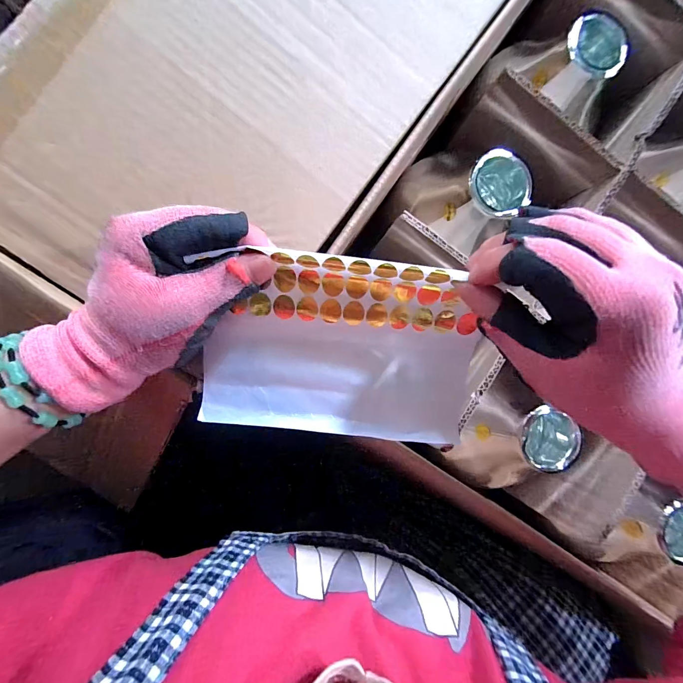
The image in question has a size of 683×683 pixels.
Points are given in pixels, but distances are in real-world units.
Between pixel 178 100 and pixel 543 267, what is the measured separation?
0.764ft

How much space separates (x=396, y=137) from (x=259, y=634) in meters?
0.312

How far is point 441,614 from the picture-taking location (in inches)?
8.82

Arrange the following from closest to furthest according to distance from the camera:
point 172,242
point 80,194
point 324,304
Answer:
point 172,242
point 324,304
point 80,194

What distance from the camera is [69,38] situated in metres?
0.206

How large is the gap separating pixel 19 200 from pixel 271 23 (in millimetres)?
192

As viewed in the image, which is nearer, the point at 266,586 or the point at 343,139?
the point at 266,586

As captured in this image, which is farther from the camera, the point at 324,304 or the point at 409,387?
the point at 409,387

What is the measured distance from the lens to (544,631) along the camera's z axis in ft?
0.939

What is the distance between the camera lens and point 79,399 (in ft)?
0.565

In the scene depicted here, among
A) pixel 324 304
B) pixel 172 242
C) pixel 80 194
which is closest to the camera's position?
pixel 172 242

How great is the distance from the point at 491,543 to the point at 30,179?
469 mm

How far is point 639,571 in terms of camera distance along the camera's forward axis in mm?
350

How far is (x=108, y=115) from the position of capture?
8.39 inches

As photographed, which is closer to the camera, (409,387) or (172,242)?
(172,242)

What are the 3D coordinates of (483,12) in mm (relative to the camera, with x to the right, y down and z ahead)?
(101, -236, 250)

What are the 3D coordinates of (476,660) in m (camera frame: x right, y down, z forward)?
(0.077, 0.181, 0.198)

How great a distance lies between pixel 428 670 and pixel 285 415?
0.162 metres

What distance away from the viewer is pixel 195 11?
21.9cm

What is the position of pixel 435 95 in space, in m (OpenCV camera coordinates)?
(0.067, -0.175, 0.248)

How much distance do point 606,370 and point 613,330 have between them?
19mm

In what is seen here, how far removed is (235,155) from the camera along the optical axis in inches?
8.82

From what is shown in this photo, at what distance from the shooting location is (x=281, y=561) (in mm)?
235
